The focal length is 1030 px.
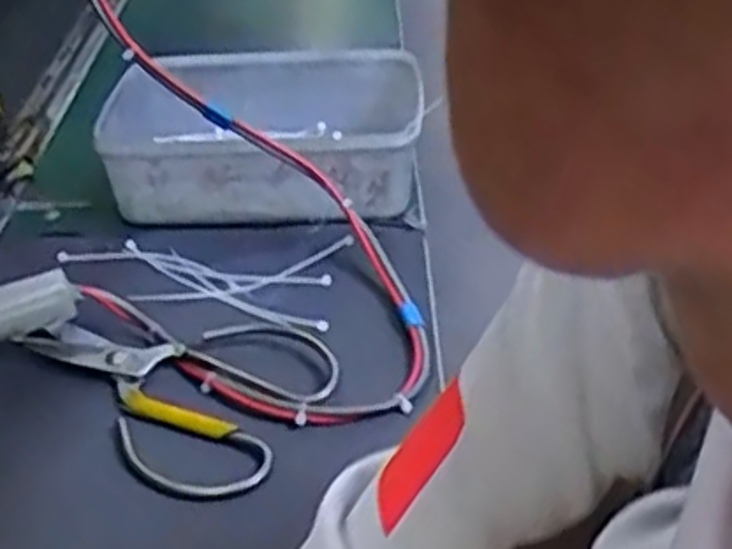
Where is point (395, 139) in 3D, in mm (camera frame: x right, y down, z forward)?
(19, -88, 671)

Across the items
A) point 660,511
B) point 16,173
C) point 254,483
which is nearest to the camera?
point 660,511

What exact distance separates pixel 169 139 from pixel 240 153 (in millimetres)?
175

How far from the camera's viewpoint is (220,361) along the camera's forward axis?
1.894ft

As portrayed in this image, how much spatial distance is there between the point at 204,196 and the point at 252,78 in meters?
0.137

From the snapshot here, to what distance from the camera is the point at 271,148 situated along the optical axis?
65.2 cm

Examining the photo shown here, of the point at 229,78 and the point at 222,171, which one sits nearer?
the point at 222,171

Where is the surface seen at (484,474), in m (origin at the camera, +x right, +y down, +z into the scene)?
(0.027, 0.046, 0.240)

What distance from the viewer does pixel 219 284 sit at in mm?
653

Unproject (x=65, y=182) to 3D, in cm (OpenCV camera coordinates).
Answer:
(-25.5, -7.8, 86.6)

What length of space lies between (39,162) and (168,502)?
418 millimetres

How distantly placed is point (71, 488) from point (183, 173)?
252mm

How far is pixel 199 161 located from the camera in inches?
27.07

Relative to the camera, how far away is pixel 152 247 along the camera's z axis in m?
0.693

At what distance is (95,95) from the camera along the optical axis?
38.03 inches

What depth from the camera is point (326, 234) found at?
2.171 feet

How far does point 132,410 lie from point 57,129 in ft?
1.363

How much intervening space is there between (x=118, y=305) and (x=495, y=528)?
0.404 m

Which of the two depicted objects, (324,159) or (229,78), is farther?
(229,78)

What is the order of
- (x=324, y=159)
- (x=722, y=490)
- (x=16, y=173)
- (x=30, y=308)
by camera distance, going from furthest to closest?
1. (x=16, y=173)
2. (x=324, y=159)
3. (x=30, y=308)
4. (x=722, y=490)

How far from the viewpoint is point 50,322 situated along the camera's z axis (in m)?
0.595

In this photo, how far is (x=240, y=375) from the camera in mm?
567

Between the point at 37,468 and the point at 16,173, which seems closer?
the point at 37,468
